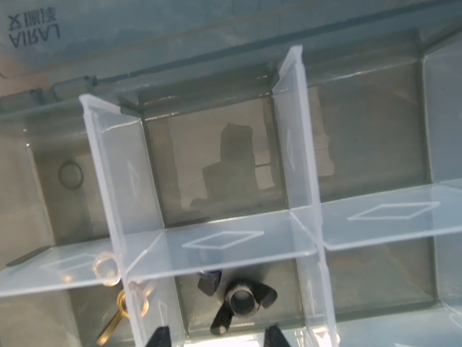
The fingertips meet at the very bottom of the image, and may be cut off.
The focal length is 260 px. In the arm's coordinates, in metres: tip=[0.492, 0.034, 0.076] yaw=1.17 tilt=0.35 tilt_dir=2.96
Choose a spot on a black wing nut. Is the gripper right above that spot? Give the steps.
Black wing nut: pixel (239, 302)
Going straight down, the gripper lands at: (228, 272)
Gap right in the picture: about 0.007 m
Gap up in the picture: about -0.013 m
Picture right, in the arm's axes = (cos(yaw), sin(yaw)) = (cos(1.17), sin(1.17)) = (0.390, 0.921)
Picture up, in the arm's axes = (-sin(yaw), cos(yaw)) = (-0.921, 0.390)
Move = gap right * picture right + gap up * picture up = 0.007 * (0.390, 0.921) + (-0.013) * (-0.921, 0.390) = (0.015, 0.001) m
New position = tip + move = (0.492, 0.034) + (0.015, 0.001) = (0.507, 0.035) m
Length of the move = sqrt(0.015^2 + 0.001^2) = 0.015 m
Lined up (within 0.02 m)? 0.015 < 0.02, so yes
